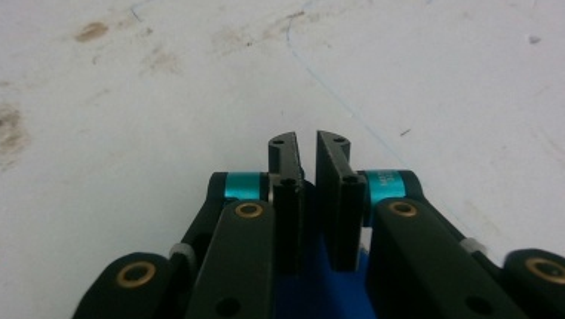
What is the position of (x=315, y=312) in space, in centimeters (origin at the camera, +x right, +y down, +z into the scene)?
(0.9, 4.2, 8.9)

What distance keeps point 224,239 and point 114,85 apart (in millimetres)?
118

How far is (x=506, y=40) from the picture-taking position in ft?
0.575

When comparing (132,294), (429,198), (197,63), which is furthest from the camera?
(197,63)

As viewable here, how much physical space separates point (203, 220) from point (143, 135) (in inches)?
2.93

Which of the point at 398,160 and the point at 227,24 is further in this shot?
the point at 227,24

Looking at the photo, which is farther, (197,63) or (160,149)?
(197,63)

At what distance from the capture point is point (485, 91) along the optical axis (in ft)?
0.517

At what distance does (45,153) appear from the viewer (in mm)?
129

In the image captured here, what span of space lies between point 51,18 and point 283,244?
0.578 feet

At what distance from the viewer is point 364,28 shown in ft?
0.570

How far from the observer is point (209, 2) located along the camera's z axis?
177 mm

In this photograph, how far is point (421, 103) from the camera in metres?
0.152

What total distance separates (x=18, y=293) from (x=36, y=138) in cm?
6.2

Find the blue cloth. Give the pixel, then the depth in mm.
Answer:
(316, 303), 89 mm

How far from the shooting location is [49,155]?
129 millimetres

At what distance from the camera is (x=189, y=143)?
0.443 ft

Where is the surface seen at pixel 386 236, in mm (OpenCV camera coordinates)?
(22, 16, 68)
